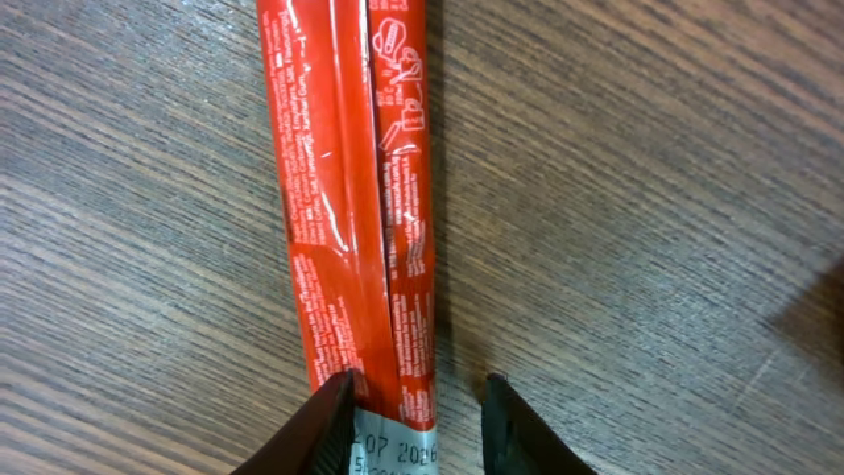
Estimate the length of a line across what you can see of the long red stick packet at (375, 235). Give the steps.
True size ≈ 2.9 cm
Opposite edges: (287, 239), (432, 234)
Size in the image = √((432 - 287)² + (239 - 234)²) = 145 px
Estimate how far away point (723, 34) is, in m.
0.079
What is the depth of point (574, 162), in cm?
8.6
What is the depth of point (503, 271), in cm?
9.2
